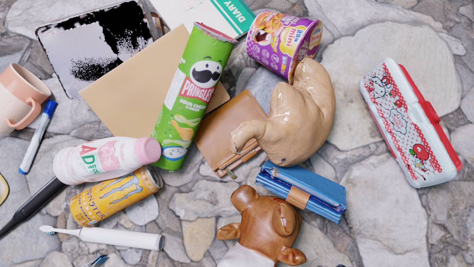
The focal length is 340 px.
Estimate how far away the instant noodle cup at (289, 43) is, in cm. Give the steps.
Opposite edges: (255, 18), (314, 57)
Physical size ≈ 12.0 cm
Size in the image = sqrt((314 - 255)^2 + (57 - 18)^2) = 71 px
Depth = focal length * physical size / size in the image = 340 * 12.0 / 71 = 57.5 cm
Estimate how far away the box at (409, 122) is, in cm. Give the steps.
Opposite edges: (376, 64), (441, 183)
Physical size ≈ 20.8 cm
Size in the image = sqrt((441 - 376)^2 + (183 - 64)^2) = 136 px
Depth = focal length * physical size / size in the image = 340 * 20.8 / 136 = 52.0 cm
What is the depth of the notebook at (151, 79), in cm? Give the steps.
Opposite edges: (85, 101), (188, 33)
Physical size ≈ 21.0 cm
Size in the image = sqrt((188 - 85)^2 + (101 - 33)^2) = 123 px
Depth = focal length * physical size / size in the image = 340 * 21.0 / 123 = 58.0 cm
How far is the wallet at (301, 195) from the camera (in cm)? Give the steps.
Opposite edges: (260, 169), (346, 208)
Physical size ≈ 14.5 cm
Size in the image = sqrt((346 - 260)^2 + (208 - 169)^2) = 94 px
Depth = focal length * physical size / size in the image = 340 * 14.5 / 94 = 52.4 cm
